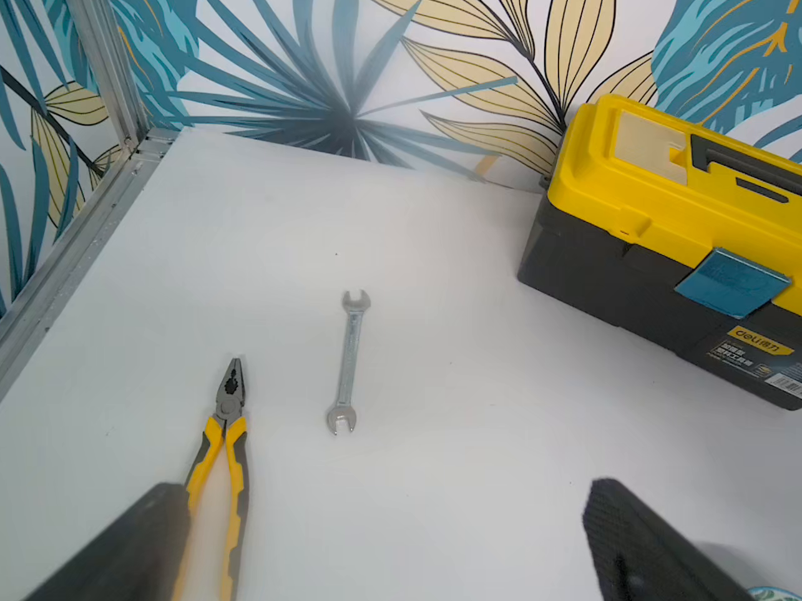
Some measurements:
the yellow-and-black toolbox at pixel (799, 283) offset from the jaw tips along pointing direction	25 centimetres.
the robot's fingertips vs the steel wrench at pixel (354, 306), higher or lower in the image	Lower.
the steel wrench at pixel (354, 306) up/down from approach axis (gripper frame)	Down: 16 centimetres.
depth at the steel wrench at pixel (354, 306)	46 centimetres.
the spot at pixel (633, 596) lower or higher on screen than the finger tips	Lower.
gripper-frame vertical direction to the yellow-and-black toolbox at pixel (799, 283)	Down.
